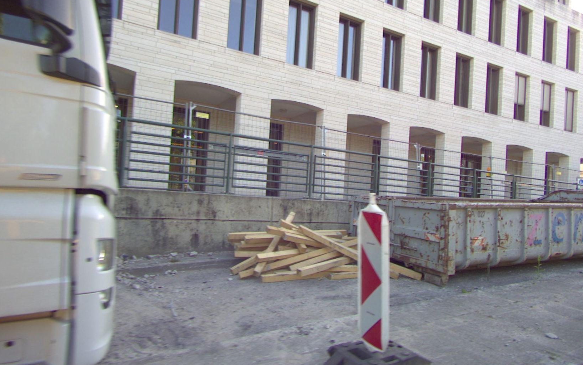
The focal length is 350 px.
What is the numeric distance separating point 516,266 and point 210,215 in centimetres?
610

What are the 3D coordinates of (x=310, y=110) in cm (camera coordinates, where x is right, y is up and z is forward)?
(82, 303, 1555)

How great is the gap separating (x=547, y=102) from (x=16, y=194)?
27.1 meters

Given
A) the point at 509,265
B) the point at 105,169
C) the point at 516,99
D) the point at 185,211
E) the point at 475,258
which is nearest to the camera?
the point at 105,169

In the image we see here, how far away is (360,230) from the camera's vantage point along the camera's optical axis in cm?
286

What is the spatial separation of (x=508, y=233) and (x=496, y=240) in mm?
345

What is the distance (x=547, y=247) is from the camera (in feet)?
22.7

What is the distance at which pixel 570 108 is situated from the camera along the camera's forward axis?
2337cm

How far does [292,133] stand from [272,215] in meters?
10.0

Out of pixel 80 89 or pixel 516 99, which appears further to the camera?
pixel 516 99

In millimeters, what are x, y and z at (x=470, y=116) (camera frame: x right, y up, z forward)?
(9343, 3333, 18874)

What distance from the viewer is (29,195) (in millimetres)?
1947

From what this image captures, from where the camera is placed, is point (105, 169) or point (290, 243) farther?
point (290, 243)

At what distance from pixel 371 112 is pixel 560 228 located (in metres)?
9.58

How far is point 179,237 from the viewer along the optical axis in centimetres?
653

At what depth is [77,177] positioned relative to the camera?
203 centimetres

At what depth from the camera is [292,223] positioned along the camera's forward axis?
768cm

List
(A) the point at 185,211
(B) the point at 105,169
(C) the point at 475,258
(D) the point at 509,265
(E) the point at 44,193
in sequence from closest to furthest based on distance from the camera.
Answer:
(E) the point at 44,193 → (B) the point at 105,169 → (C) the point at 475,258 → (A) the point at 185,211 → (D) the point at 509,265

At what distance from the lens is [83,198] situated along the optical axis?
2.12 metres

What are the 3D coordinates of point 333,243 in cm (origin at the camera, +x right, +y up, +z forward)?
(72, -102, 617)

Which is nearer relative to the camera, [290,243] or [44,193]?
[44,193]

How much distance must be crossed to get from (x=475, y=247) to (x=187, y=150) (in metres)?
5.71

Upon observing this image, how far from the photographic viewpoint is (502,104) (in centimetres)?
2021
